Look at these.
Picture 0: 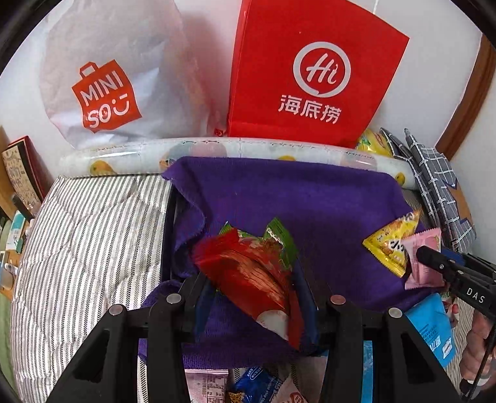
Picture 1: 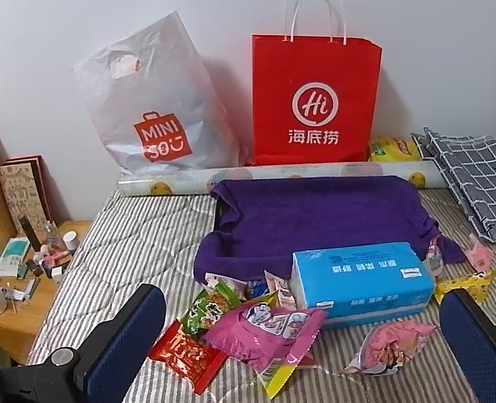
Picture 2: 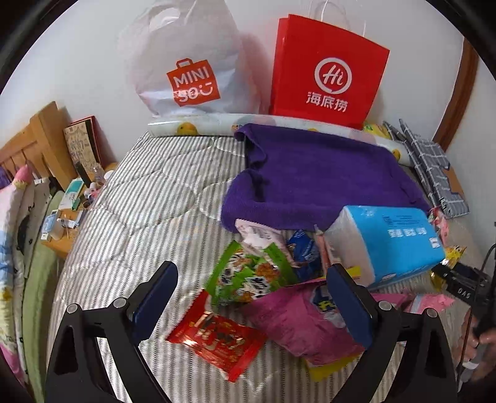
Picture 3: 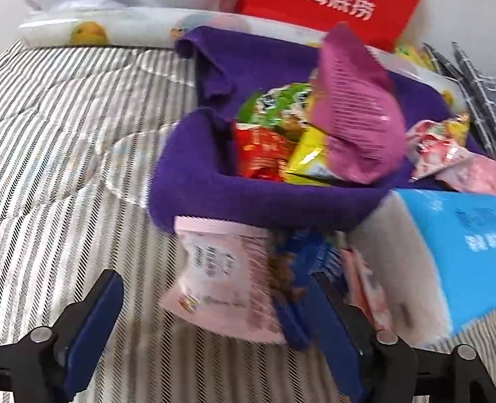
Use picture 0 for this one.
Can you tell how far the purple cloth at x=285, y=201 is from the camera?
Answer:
around 0.243 m
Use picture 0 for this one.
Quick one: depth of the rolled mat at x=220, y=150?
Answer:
around 0.231 m
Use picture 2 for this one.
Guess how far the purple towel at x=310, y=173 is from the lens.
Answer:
around 0.299 m
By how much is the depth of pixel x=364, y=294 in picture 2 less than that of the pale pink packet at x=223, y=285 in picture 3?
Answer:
0.057 m
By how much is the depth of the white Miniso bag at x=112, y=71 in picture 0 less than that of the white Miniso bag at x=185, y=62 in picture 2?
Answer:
0.101 m
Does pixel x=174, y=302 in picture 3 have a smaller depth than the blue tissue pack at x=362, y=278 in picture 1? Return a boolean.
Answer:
true
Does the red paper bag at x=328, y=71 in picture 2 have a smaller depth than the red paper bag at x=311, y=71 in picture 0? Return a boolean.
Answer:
false
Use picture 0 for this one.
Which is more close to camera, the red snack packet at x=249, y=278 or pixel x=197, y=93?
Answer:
the red snack packet at x=249, y=278
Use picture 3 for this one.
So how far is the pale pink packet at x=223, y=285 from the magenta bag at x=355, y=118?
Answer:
around 0.110 m
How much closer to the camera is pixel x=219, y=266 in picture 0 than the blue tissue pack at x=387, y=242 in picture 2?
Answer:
0.064 m
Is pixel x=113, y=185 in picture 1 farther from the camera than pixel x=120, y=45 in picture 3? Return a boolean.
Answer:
true
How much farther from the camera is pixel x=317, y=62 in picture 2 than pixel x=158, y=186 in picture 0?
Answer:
0.045 m
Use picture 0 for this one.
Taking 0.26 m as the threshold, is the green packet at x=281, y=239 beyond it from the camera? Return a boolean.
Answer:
false
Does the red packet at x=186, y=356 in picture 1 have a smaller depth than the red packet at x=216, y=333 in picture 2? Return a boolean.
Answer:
false
